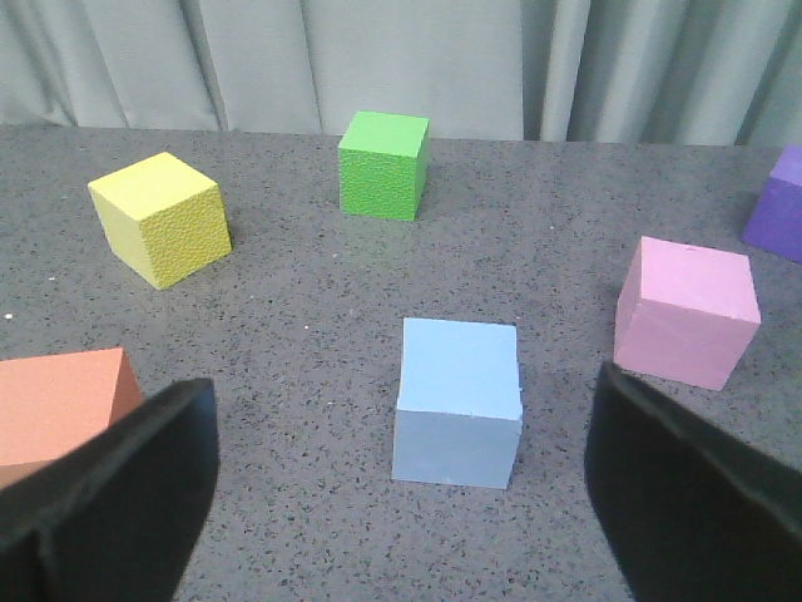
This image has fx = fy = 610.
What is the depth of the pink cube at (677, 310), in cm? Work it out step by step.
Physical size: about 7.9 cm
Edge pixels: (620, 298), (755, 328)
Size in the image = sqrt((755 - 620)^2 + (328 - 298)^2) = 138 px
Distance from the camera = focal length * physical size / size in the image = 610 * 7.9 / 138 = 34.9 cm
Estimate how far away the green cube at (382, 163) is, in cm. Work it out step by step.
Physical size: about 8.1 cm
Edge pixels: (376, 216), (388, 115)
Size in the image = sqrt((388 - 376)^2 + (216 - 115)^2) = 102 px
Distance from the camera = focal length * physical size / size in the image = 610 * 8.1 / 102 = 48.4 cm
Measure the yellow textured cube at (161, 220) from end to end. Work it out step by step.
Physical size: about 8.9 cm
Edge pixels: (109, 242), (221, 196)
Size in the image = sqrt((221 - 109)^2 + (242 - 196)^2) = 121 px
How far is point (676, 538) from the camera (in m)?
0.082
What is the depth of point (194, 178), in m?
0.423
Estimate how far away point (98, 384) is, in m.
0.287
